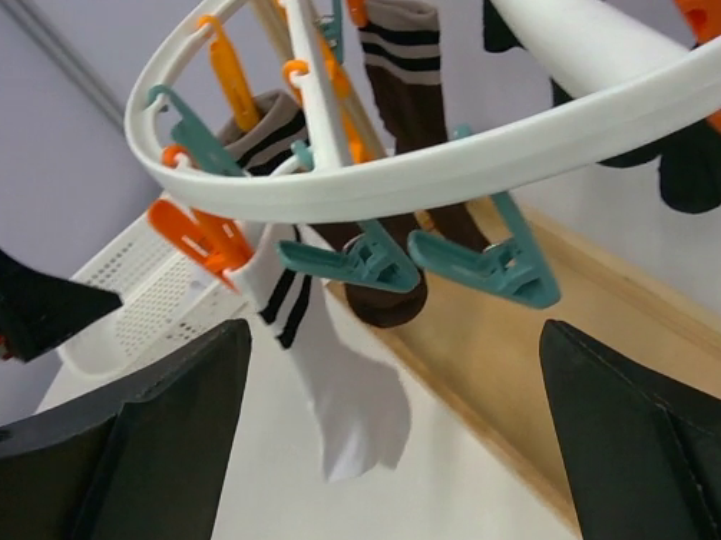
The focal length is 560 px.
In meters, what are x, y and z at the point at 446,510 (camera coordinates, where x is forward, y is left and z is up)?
(0.548, -0.085, -0.236)

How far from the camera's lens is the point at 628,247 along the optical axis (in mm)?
627

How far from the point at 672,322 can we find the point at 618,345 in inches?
2.28

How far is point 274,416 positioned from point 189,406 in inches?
23.60

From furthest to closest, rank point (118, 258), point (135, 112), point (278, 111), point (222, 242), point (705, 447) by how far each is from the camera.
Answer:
point (118, 258)
point (278, 111)
point (135, 112)
point (222, 242)
point (705, 447)

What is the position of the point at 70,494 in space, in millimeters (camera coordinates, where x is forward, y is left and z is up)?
(74, 37, -28)

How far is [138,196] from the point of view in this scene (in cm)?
107.1

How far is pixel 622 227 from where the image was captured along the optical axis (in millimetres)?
644

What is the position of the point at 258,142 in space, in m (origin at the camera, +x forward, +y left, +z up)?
(0.365, 0.065, 0.082)

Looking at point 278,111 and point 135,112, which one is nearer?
point 135,112

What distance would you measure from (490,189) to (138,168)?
1054 millimetres

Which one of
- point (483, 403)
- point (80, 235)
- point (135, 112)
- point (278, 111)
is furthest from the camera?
point (80, 235)

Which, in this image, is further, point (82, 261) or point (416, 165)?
point (82, 261)

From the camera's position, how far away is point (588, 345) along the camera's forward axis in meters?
0.118

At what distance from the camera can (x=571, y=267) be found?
634 millimetres

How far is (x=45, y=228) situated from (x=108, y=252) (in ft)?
0.406

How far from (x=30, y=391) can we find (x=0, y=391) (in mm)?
46

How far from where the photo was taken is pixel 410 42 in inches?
15.29

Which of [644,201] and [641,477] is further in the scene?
[644,201]

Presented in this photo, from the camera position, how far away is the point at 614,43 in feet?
0.412

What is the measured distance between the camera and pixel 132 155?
105.6 centimetres

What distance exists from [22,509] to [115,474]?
0.066ft

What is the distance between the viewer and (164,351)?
2.449ft
